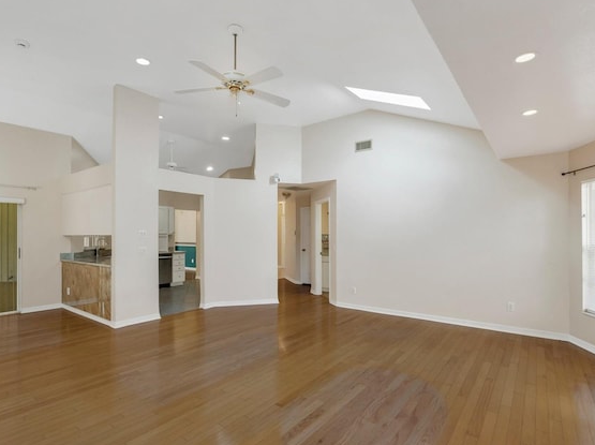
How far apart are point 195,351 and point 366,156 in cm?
430

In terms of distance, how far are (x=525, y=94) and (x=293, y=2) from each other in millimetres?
2136

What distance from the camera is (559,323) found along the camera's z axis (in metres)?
4.23

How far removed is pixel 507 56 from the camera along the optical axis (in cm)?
201

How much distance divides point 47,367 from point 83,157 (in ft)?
16.9

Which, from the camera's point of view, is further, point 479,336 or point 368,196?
point 368,196

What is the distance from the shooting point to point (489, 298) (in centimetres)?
464

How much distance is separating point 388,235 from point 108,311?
482cm

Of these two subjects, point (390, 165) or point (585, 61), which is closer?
point (585, 61)

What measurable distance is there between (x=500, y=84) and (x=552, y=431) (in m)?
2.64

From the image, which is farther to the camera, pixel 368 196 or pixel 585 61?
pixel 368 196

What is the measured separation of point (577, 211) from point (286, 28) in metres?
4.35

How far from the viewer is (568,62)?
2088mm

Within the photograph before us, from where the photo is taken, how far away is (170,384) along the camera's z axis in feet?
9.60

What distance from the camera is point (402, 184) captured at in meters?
5.37

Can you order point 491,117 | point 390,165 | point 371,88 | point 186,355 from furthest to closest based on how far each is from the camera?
1. point 390,165
2. point 371,88
3. point 186,355
4. point 491,117

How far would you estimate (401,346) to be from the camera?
3947mm

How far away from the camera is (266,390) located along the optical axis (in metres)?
2.81

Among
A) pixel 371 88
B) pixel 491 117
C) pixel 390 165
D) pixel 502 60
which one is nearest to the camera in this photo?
pixel 502 60

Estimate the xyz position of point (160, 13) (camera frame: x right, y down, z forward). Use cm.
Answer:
(-134, -204, 300)

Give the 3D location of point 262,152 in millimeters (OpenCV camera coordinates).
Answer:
(-726, -1424, 6270)

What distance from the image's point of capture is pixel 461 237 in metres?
4.86

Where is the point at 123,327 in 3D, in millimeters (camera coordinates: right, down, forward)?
(-2685, 1625, 4690)
